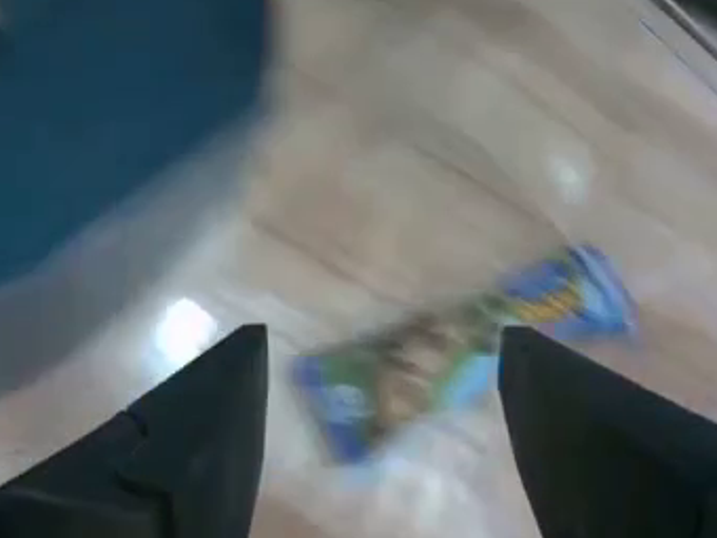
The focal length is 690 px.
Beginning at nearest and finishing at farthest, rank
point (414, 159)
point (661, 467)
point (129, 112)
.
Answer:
point (661, 467) → point (129, 112) → point (414, 159)

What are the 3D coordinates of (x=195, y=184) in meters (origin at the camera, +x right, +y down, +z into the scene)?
(-0.065, -0.034, 0.267)

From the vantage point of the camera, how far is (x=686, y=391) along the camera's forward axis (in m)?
0.306

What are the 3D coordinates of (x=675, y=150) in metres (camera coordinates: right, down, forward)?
(0.158, -0.060, 0.349)

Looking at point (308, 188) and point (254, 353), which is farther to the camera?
point (308, 188)

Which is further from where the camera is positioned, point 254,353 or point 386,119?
point 386,119

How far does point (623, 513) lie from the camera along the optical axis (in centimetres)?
7.3

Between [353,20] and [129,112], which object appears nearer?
[129,112]

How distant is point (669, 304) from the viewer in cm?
31.8

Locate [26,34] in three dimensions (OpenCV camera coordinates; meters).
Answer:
(-0.134, -0.095, 0.264)

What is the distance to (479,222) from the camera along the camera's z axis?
302 millimetres

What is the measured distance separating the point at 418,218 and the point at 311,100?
0.228ft

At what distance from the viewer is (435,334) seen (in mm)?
277

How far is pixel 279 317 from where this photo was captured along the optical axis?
26.2 centimetres

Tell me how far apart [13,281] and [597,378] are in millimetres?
212

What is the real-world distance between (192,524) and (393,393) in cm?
20.0

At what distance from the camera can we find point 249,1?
30.2 cm

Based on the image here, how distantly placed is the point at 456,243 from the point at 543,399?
0.206 m

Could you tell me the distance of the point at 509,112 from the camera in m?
0.326

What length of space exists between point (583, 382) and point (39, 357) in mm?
201

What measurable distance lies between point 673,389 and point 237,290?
0.192 meters

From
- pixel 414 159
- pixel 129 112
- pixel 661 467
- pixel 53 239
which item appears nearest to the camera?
pixel 661 467

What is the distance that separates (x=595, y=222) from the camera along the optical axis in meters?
0.320
